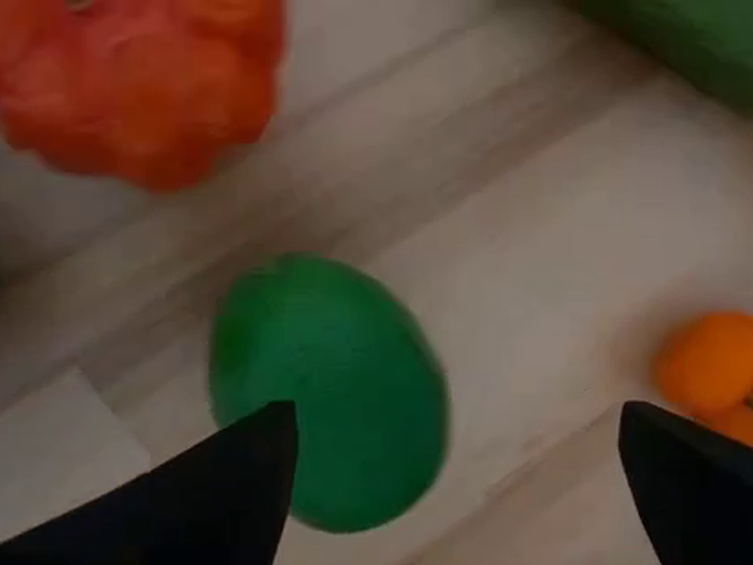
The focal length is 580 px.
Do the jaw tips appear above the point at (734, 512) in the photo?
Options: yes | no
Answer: yes
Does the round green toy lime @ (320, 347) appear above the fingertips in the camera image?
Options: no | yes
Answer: yes
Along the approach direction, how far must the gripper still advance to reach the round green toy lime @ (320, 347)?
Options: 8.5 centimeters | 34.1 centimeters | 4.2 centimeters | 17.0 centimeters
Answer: 4.2 centimeters
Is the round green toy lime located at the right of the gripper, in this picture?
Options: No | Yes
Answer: No
